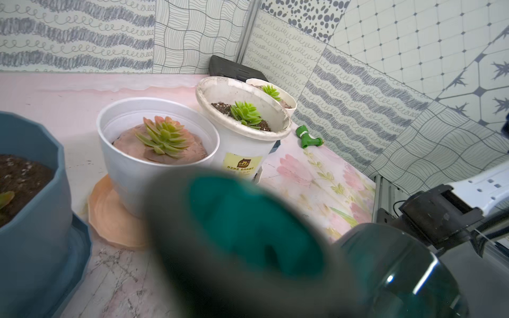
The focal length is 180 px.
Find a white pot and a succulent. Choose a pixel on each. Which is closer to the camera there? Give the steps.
White pot: pixel (131, 172), depth ≈ 17.2 cm
Succulent: pixel (172, 138), depth ≈ 21.6 cm
Comparison: 17.2 < 21.6
Closer: white pot
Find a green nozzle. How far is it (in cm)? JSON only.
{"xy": [308, 140], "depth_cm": 58.5}
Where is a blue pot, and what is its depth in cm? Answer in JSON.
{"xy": [45, 239], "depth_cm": 12.8}
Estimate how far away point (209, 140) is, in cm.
25.5
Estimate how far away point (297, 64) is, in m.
0.709
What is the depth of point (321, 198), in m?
0.429
